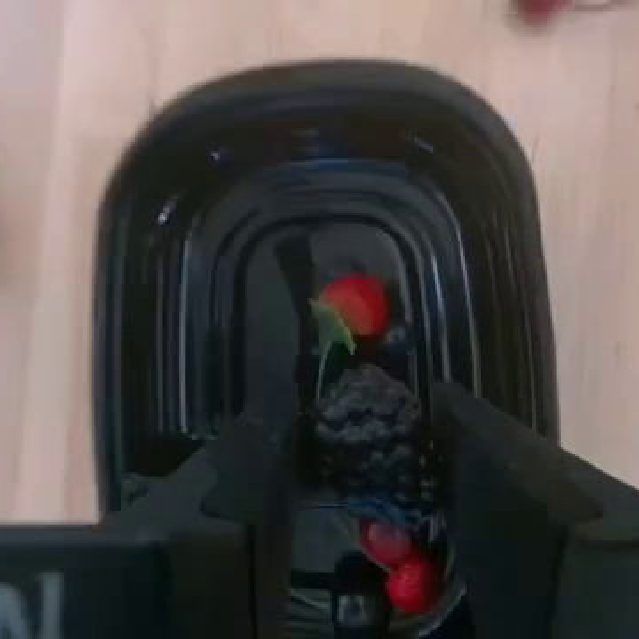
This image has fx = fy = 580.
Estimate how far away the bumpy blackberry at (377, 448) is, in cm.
9.9
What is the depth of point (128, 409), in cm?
20.5
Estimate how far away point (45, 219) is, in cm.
25.3
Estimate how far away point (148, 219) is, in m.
0.211
